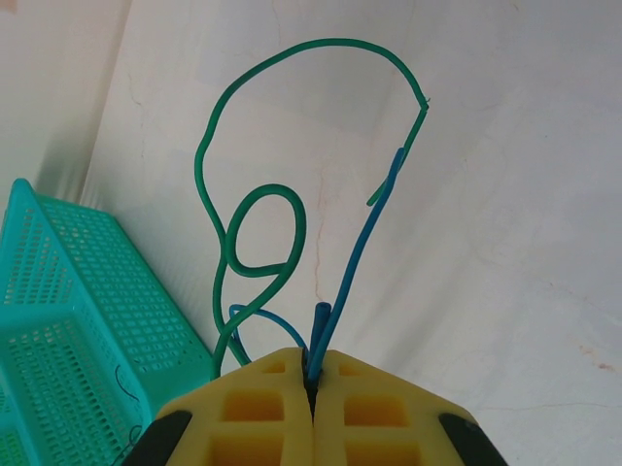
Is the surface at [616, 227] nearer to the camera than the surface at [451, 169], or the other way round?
The surface at [616, 227]

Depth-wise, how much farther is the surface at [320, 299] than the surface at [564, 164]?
About 104 mm

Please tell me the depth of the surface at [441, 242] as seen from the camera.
About 260 mm

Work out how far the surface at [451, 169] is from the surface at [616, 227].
About 96 mm

